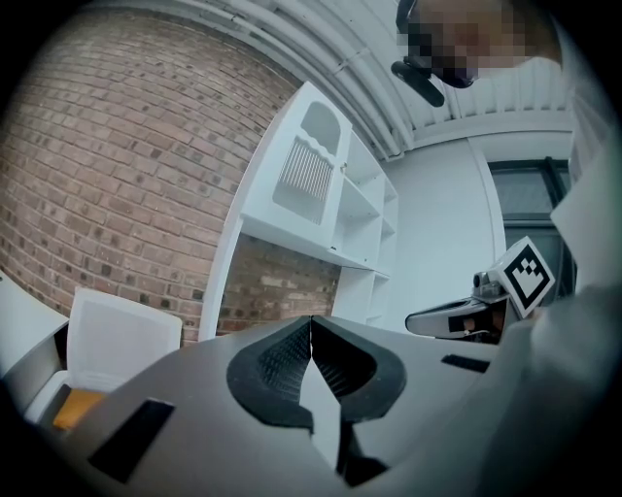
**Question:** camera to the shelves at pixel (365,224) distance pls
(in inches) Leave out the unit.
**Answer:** 34

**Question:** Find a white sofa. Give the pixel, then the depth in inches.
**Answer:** Not in view

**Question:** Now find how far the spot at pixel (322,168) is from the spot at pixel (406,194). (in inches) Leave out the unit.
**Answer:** 51

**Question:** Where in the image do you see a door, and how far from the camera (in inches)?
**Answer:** (309,166), 17 in

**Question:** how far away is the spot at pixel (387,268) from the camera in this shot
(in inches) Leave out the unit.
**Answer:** 37

